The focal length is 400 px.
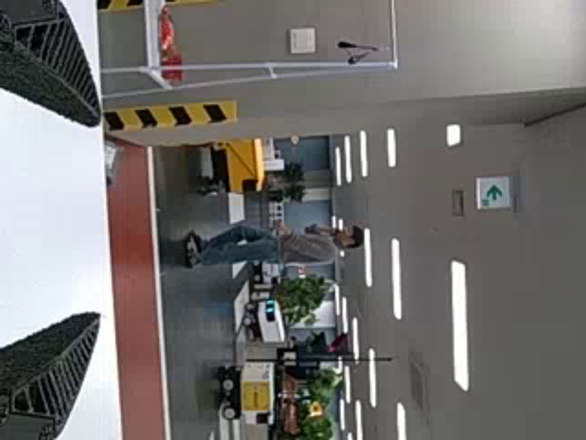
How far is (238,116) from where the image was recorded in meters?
2.086

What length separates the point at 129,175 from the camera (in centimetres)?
261.5

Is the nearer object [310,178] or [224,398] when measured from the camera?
[224,398]

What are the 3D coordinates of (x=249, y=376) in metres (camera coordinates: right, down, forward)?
(-0.580, 2.078, 5.229)

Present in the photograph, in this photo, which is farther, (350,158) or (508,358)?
(350,158)

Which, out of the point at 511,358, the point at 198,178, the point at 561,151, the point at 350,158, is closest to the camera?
the point at 561,151

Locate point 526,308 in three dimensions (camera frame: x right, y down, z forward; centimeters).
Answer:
(164.6, 63.1, 297.0)

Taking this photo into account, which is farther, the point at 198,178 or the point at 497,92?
the point at 198,178

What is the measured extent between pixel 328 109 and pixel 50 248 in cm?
180.2

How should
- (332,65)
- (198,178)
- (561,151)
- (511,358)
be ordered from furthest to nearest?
1. (198,178)
2. (511,358)
3. (561,151)
4. (332,65)

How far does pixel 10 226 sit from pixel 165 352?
3184 mm

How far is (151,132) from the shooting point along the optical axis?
228.3cm

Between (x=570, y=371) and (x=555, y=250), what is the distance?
0.728 m

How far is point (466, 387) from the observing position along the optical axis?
4.017 m

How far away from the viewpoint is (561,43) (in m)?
2.021

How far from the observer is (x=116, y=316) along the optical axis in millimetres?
2352

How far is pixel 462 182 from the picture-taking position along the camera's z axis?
12.948ft

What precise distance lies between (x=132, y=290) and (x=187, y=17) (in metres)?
1.744

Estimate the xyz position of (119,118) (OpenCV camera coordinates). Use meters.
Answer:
(-0.940, -0.553, 2.064)

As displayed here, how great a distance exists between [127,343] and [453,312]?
10.861ft

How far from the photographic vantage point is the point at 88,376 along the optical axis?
1.600 feet

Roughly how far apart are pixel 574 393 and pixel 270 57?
103.42 inches

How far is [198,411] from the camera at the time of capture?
411.1 centimetres
